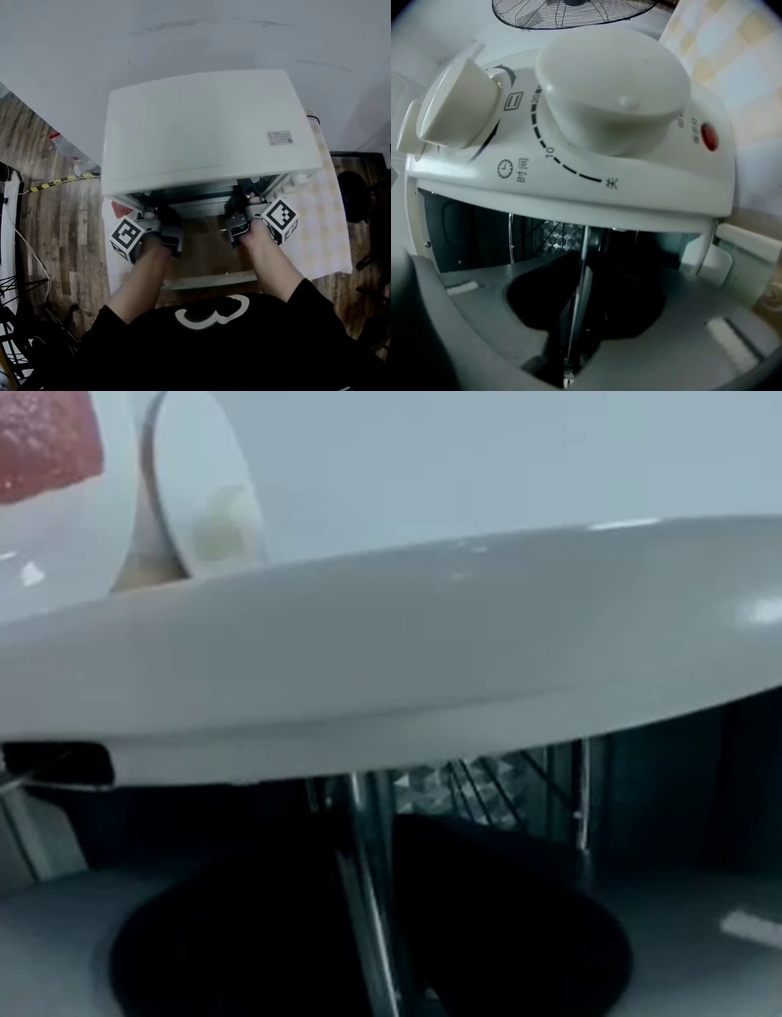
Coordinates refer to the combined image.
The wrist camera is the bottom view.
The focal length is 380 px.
Between the spot at <66, 590> and the spot at <419, 416>, the one closer to the camera is the spot at <66, 590>.
Looking at the spot at <630, 409> and the spot at <688, 592>, the one further back is the spot at <630, 409>.
In this image, the depth of the spot at <612, 444> is roughly 47 cm.
The estimated depth of the spot at <407, 394> from the camera is 44 cm.
A string stretched from the spot at <23, 542> to the spot at <630, 409> would measure 77 cm.
